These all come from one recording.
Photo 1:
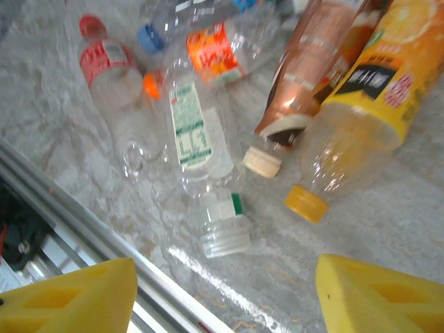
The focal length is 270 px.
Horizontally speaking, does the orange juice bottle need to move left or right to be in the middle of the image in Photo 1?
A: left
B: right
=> A
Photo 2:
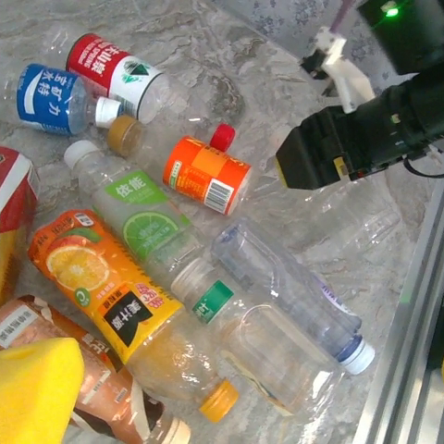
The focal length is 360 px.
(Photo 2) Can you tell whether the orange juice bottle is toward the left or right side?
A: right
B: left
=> B
